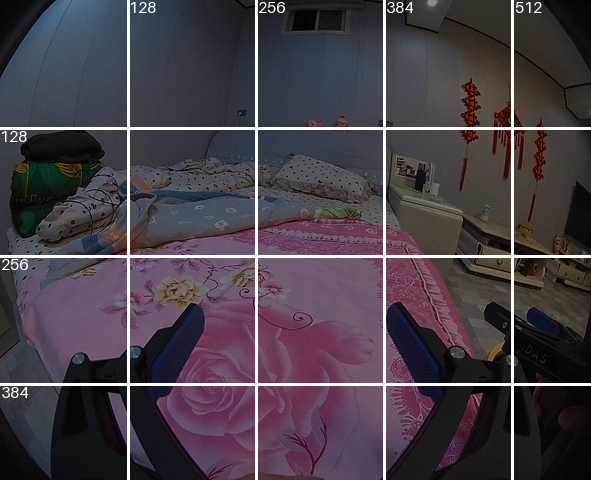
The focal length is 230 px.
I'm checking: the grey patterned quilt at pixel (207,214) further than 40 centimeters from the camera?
Yep
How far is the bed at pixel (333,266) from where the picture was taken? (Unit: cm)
57.4
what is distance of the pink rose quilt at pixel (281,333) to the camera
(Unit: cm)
33.6
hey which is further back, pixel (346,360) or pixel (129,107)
pixel (129,107)
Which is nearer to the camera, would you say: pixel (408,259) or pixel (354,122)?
pixel (408,259)
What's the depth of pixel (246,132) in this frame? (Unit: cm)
237.6
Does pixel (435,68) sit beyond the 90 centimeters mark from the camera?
Yep
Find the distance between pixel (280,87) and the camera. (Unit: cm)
227.1
